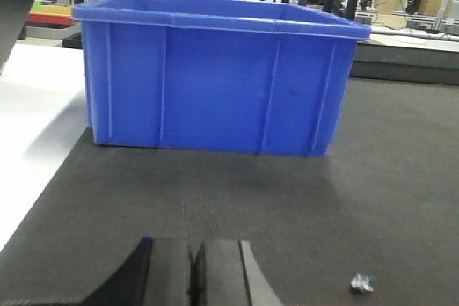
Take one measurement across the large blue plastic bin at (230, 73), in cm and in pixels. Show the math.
Real span ≈ 32.8 cm
Edges: (85, 66), (347, 80)
Span in the image = √((347 − 85)² + (80 − 66)²) = 262 px
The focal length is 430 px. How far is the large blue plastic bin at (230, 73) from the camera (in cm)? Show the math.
Depth = focal length × real span / span in the image = 430 × 32.8 / 262 = 53.8 cm
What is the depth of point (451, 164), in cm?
60.9
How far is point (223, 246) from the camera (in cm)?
11.5
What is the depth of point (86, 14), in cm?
49.6
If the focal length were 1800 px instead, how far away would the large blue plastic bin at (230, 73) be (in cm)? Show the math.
Depth = focal length × real span / span in the image = 1800 × 32.8 / 262 = 225.3 cm
